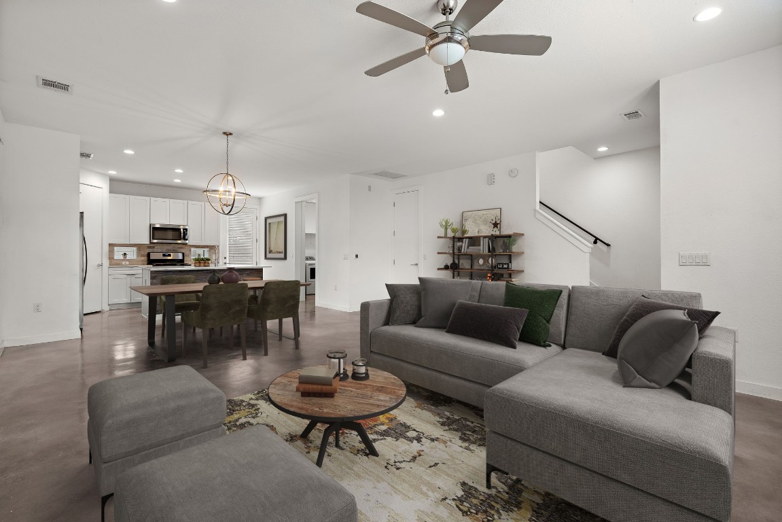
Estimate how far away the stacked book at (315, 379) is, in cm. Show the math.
Endpoints: (297, 381), (339, 381)
Physical size ≈ 20.9 cm
Size in pixels = 339 - 297 = 42 px
Focal length ≈ 360 px
Distance = focal length * physical size / size in pixels = 360 * 20.9 / 42 = 179.1 cm
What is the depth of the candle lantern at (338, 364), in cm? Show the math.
Endpoints: (340, 350), (340, 380)
Physical size ≈ 17.7 cm
Size in pixels = 380 - 350 = 30 px
Distance = focal length * physical size / size in pixels = 360 * 17.7 / 30 = 212.4 cm
